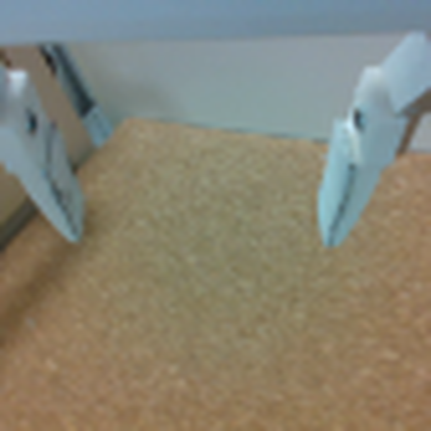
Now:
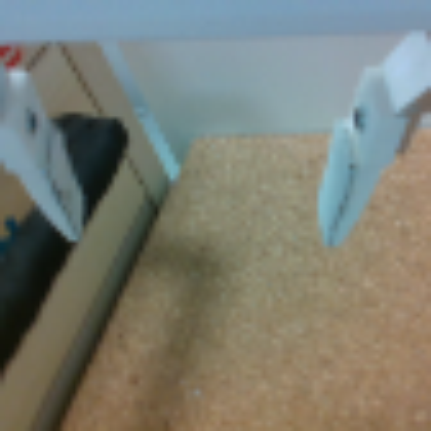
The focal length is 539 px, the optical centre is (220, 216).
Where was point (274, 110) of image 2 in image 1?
[183, 99]
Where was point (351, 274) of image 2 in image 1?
[184, 249]
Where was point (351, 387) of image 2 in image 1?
[139, 337]
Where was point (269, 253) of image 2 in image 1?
[134, 222]
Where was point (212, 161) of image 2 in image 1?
[130, 137]
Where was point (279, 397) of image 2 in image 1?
[87, 336]
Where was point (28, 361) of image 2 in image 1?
out of view
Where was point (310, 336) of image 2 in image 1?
[131, 293]
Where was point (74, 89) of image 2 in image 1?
out of view
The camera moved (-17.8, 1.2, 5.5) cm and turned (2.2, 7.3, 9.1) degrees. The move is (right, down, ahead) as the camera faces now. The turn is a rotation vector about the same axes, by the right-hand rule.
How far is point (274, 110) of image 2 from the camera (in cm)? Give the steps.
Same point in image 1: (183, 99)
Lens distortion: small
Without the rotation = (183, 99) rotated by (-2.2, -7.3, -9.1) degrees = (97, 131)
Parallax in x = 97 - 274 = -177 px
Pixels from centre = 97 - 220 = -123 px
Depth = (focal length * move right - pixels from centre * move ahead) / parallax = (539 * (-17.8) - (-123) * 5.5) / (-177) = (-9594.2 - (-676.5)) / (-177) = -8917.7 / (-177) = 50.4 cm
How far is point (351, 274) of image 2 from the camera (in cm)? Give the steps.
Same point in image 1: (184, 249)
Lens distortion: small
Without the rotation = (184, 249) rotated by (-2.2, -7.3, -9.1) degrees = (122, 281)
Parallax in x = 122 - 351 = -229 px
Pixels from centre = 122 - 220 = -98 px
Depth = (focal length * move right - pixels from centre * move ahead) / parallax = (539 * (-17.8) - (-98) * 5.5) / (-229) = (-9594.2 - (-539)) / (-229) = -9055.2 / (-229) = 39.5 cm
